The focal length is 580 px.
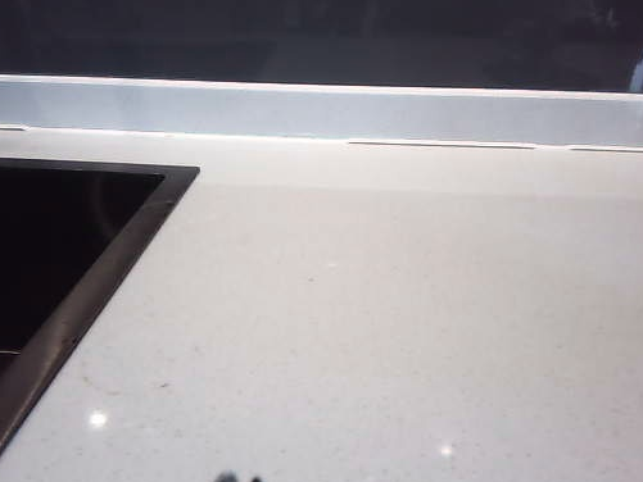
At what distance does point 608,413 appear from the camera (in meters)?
0.264

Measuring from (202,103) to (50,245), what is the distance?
0.895 feet

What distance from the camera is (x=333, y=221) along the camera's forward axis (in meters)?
0.444

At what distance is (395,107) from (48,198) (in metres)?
0.352

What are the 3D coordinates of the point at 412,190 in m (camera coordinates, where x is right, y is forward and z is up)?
(0.078, 0.507, 0.044)

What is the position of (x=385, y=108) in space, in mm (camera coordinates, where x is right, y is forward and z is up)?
(67, 620, 139)

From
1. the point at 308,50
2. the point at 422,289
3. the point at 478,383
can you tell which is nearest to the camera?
the point at 478,383

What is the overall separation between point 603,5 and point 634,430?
1.564 ft

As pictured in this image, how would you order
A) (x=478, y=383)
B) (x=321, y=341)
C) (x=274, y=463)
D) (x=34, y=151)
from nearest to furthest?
(x=274, y=463), (x=478, y=383), (x=321, y=341), (x=34, y=151)

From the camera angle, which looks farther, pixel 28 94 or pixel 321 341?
pixel 28 94

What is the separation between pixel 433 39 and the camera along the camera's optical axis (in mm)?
609

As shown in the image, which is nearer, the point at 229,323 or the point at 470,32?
the point at 229,323

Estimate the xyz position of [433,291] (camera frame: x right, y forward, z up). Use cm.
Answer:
(6.8, 35.5, -3.1)

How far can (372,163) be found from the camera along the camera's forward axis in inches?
22.42

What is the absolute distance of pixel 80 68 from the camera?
63.6 centimetres

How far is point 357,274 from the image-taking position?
1.214 feet

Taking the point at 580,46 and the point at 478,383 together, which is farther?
the point at 580,46

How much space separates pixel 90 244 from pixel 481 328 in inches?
10.77

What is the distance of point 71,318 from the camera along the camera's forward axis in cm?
30.7

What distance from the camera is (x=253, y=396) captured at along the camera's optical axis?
26.4 centimetres

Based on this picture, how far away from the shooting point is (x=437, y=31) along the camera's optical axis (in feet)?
1.988

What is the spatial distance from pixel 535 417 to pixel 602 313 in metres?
0.109

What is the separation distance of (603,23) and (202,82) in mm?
409
